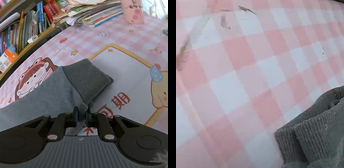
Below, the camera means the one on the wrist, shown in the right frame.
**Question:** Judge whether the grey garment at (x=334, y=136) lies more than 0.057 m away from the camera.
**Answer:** yep

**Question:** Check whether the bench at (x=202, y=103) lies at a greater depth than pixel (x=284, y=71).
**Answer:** nope

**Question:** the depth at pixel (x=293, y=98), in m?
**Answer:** 0.193 m

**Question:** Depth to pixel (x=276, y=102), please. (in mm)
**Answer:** 176 mm

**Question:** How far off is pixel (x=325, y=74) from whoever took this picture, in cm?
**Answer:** 25.2 cm

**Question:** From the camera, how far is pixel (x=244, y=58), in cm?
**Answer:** 16.7 cm

